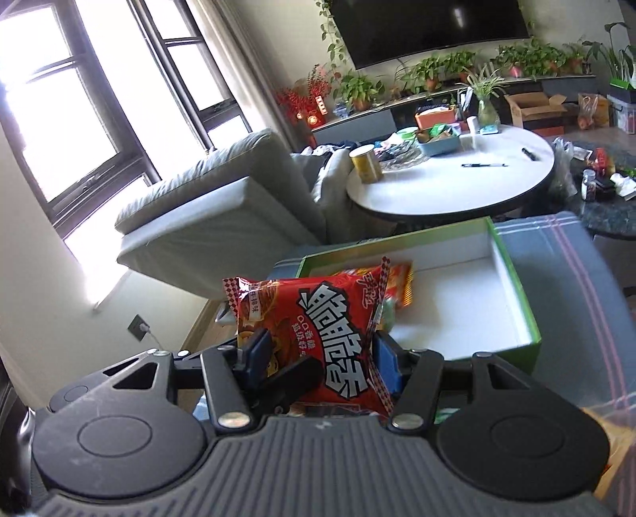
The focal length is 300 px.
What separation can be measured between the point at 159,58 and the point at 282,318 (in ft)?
6.869

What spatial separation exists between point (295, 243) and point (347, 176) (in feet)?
1.513

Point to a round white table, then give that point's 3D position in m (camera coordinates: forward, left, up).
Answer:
[457, 187], at (0.721, -0.369, 0.207)

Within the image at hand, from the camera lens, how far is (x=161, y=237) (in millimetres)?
633

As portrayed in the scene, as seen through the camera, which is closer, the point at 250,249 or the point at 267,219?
the point at 267,219

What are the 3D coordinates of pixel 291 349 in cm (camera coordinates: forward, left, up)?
(13.0, 1.3, -3.9)

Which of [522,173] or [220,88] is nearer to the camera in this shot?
[522,173]

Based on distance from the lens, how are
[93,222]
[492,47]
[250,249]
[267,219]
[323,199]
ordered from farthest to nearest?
1. [492,47]
2. [93,222]
3. [323,199]
4. [250,249]
5. [267,219]

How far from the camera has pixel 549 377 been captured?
0.210 m

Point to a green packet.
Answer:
(388, 312)

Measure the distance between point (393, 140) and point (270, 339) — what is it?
1142 millimetres

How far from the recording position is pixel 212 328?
138.1 cm

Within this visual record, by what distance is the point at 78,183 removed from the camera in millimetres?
892

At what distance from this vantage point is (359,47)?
6.125 ft

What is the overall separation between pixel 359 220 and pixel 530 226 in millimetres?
672

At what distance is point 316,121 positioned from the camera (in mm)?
2217

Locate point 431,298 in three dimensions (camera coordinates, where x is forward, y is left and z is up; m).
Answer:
(0.362, -0.143, -0.044)

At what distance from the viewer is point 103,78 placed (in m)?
0.947

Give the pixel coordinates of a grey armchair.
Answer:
(223,215)

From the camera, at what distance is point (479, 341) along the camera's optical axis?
283 mm
